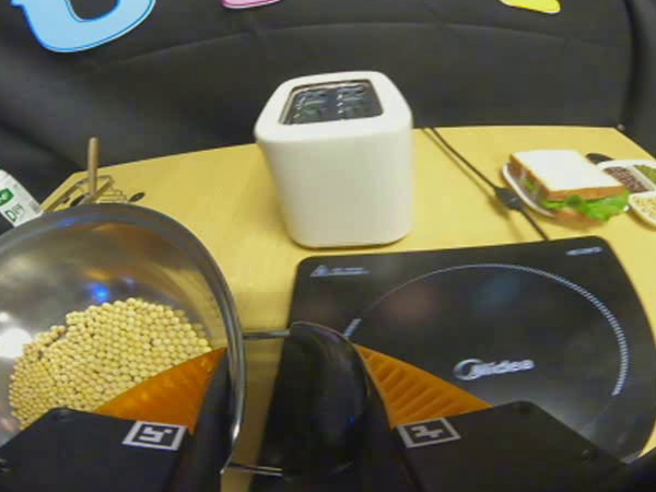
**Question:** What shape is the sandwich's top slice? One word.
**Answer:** Square

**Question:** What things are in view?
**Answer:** Toaster, cooktop, sandwich, metal bowl of beans, gripper, table

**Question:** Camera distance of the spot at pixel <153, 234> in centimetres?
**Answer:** 16.7 cm

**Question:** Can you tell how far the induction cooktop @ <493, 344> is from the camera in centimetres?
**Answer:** 19.0 cm

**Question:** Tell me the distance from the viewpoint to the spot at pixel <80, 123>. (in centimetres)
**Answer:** 55.5 cm

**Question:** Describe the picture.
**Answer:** A gripper with orange fingers holds the black handle of a metal vessel of yellowish beans over a light wooden table with kitchen items on it.

